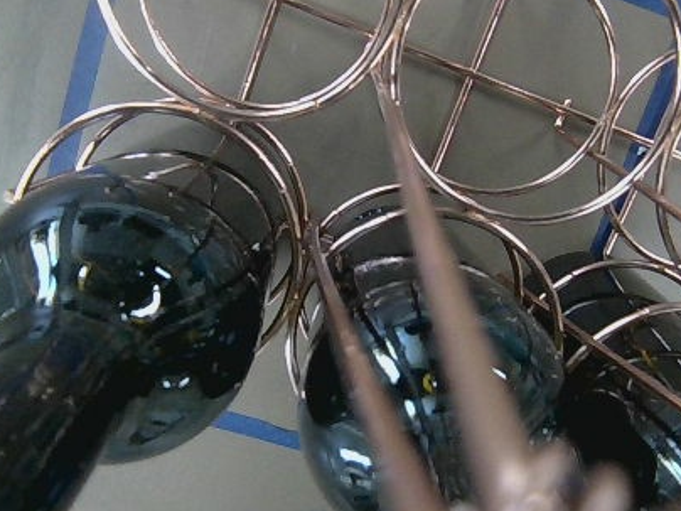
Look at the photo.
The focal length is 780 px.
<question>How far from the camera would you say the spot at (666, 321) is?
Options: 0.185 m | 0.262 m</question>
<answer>0.262 m</answer>
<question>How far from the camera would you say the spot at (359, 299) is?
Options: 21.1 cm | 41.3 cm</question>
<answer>21.1 cm</answer>
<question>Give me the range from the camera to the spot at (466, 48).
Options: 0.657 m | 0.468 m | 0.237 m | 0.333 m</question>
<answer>0.333 m</answer>
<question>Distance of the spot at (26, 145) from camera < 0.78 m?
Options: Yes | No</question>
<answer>Yes</answer>
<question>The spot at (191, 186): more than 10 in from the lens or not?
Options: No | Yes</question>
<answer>No</answer>
